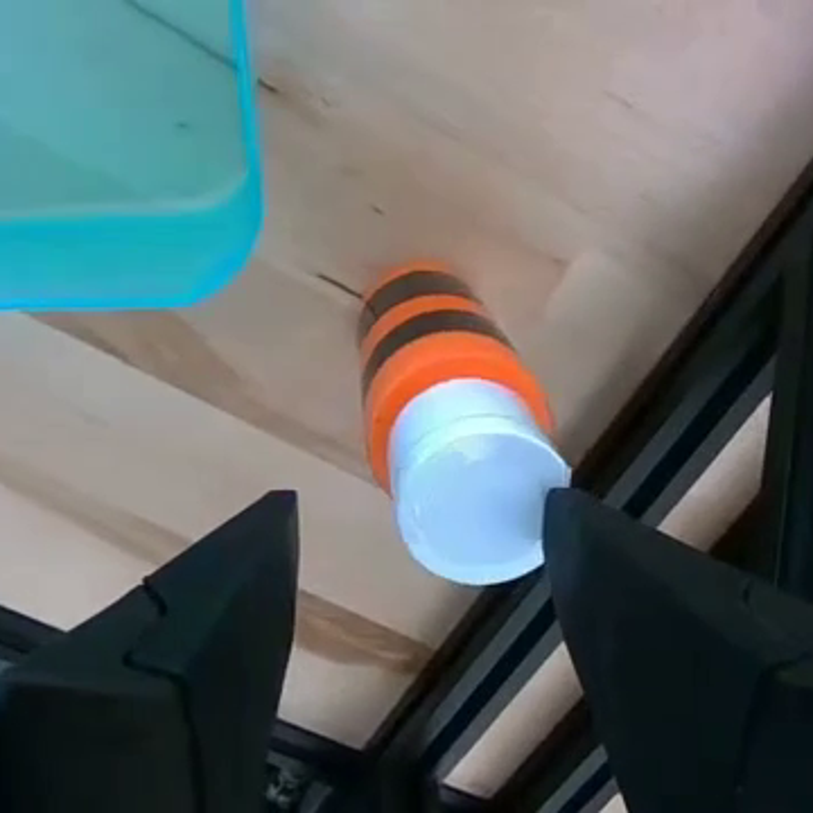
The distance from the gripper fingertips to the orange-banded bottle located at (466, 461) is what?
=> 0.4 inches
